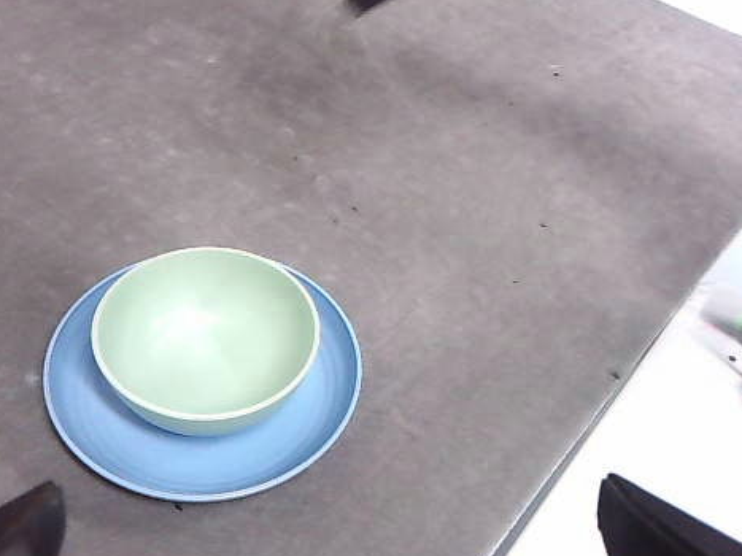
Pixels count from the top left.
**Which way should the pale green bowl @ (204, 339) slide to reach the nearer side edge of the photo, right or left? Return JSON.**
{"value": "left"}

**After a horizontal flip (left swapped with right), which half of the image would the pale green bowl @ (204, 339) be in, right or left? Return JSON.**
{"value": "right"}

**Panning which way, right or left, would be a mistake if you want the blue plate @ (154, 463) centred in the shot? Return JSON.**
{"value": "right"}

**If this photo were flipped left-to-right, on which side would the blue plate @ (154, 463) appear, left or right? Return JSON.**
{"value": "right"}

